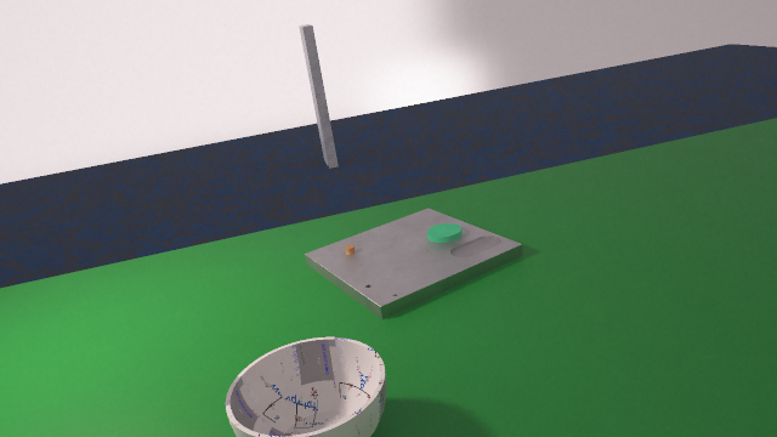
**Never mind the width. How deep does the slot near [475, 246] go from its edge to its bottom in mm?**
3 millimetres

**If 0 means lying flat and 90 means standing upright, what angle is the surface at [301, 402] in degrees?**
46°

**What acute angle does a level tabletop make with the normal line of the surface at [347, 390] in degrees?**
39°

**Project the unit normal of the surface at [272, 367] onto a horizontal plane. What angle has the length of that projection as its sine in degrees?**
83°

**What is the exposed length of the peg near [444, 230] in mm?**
8 millimetres

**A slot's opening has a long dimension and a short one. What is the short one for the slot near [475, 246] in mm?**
37 millimetres

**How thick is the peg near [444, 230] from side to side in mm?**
46 millimetres

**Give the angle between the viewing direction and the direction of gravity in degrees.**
69°

